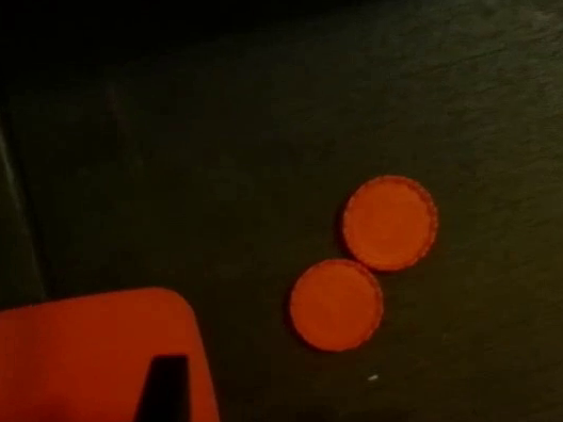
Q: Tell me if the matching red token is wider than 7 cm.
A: No
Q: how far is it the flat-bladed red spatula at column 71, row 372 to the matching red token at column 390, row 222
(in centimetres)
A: ~11.9 cm
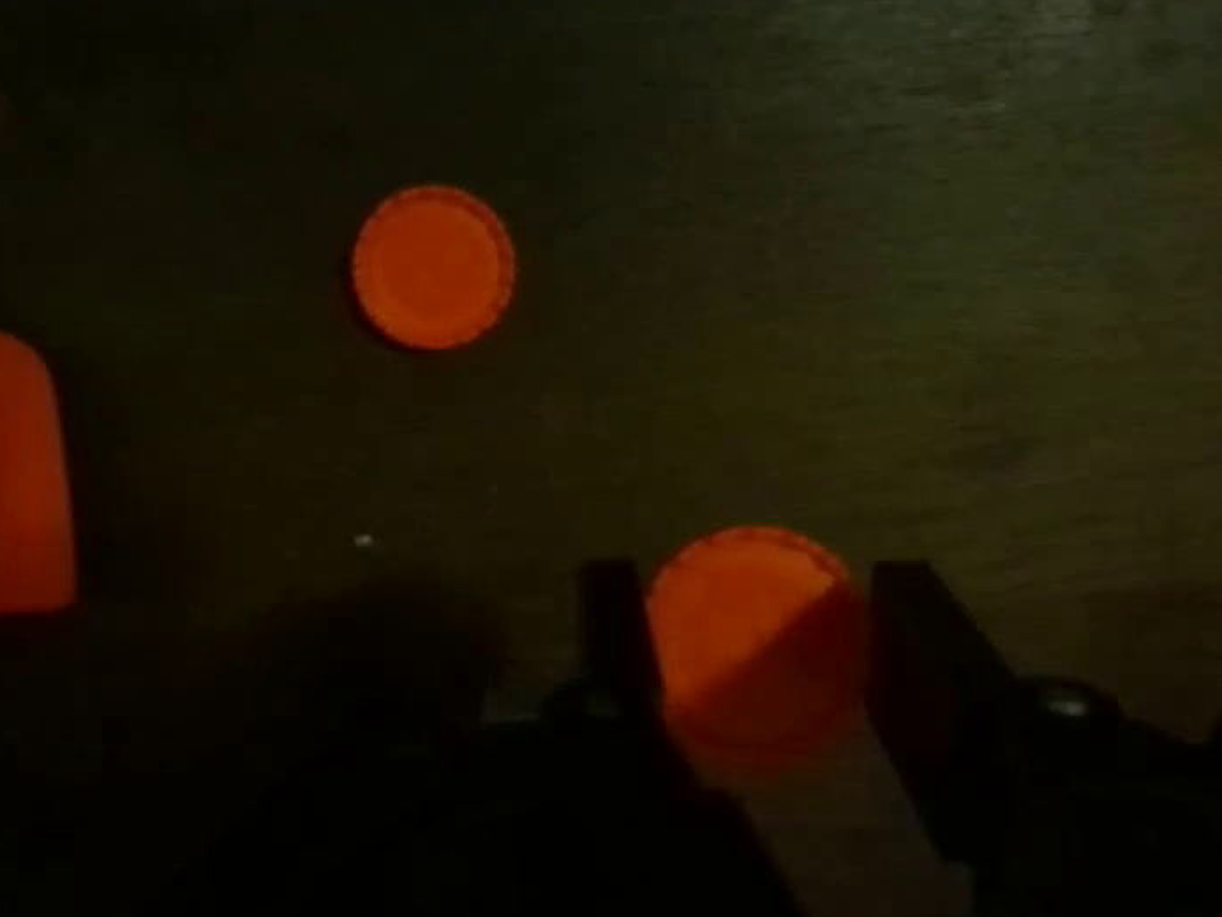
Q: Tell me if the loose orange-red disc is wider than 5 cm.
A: No
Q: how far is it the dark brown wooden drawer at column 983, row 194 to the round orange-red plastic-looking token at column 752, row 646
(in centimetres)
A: ~13.1 cm
